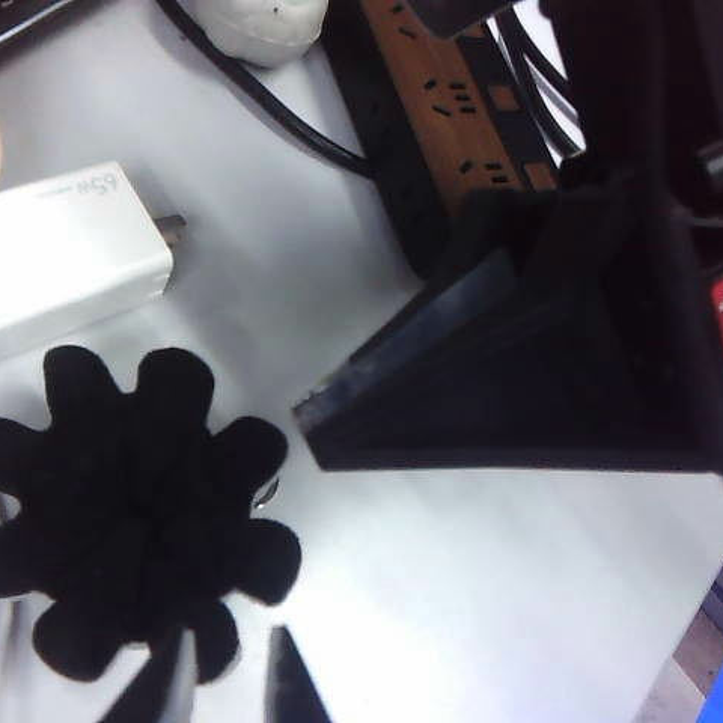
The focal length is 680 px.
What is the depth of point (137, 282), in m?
0.225
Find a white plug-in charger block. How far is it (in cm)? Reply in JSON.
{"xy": [65, 252], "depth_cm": 21.3}
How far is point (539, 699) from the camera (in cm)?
24.9
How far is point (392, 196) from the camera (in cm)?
29.5
